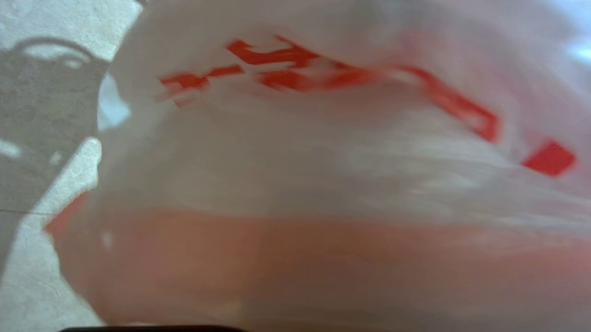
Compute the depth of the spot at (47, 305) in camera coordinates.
around 401mm
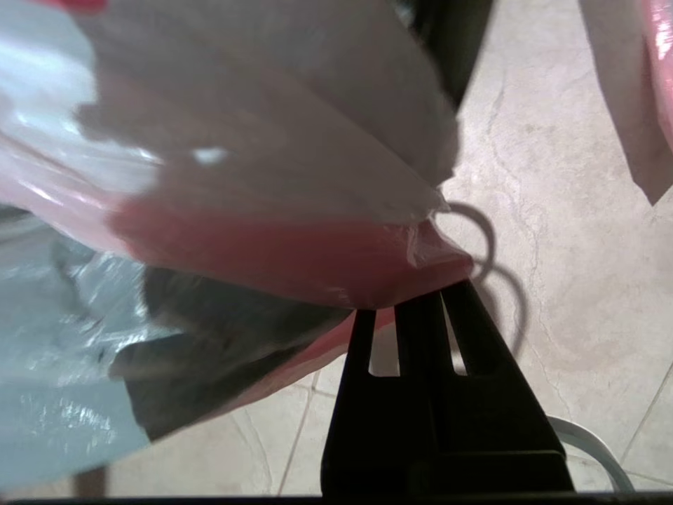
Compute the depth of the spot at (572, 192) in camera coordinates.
around 345mm
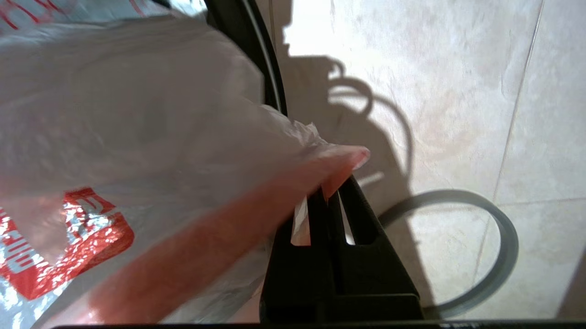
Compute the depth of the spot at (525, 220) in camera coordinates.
around 449mm
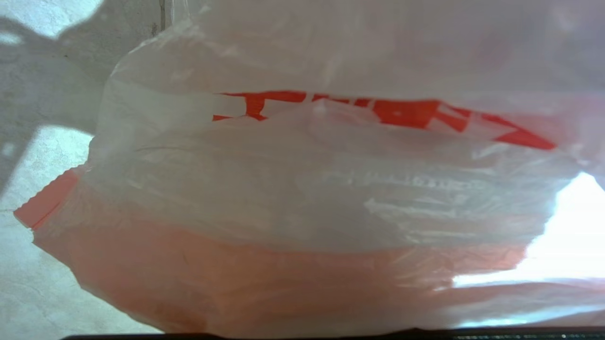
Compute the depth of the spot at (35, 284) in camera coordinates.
around 370mm
